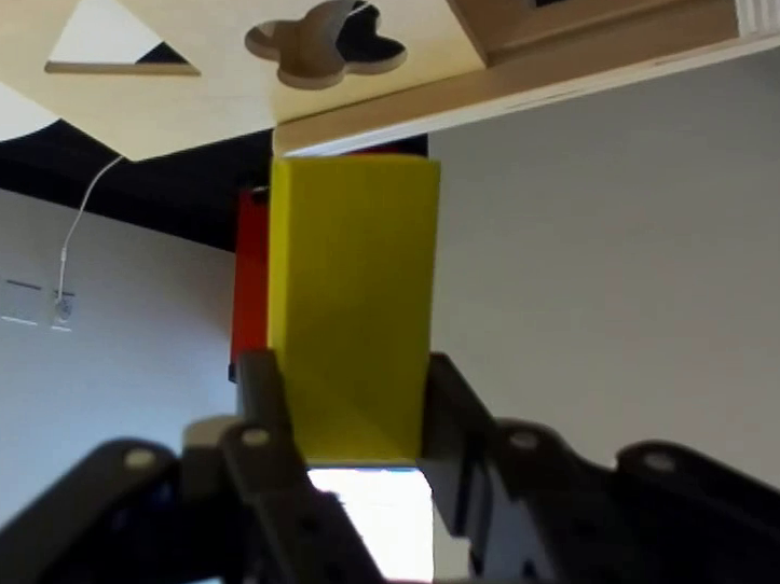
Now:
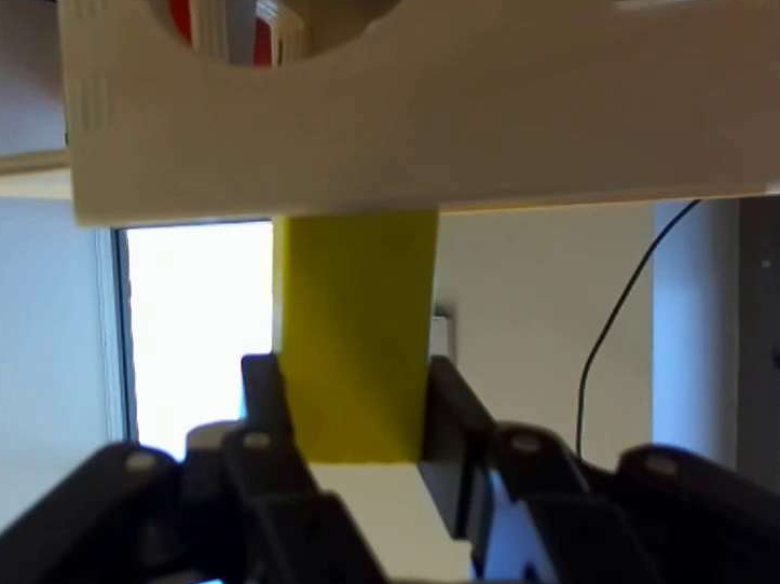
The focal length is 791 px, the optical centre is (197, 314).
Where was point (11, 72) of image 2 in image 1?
[187, 307]
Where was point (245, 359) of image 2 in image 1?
moved
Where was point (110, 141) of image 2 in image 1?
moved
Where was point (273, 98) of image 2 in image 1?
moved
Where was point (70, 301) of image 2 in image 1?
hidden
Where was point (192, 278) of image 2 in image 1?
hidden
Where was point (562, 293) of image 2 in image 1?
hidden
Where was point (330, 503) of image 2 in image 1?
on the gripper
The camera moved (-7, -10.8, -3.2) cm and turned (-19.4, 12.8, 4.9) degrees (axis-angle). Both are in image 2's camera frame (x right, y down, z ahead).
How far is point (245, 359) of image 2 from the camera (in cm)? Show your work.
Match in image 1: it moved, so can't triangulate
Depth by eye ≈ 15.9 cm
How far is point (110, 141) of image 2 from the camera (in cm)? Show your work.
Match in image 1: it moved, so can't triangulate
Depth by eye ≈ 13.7 cm
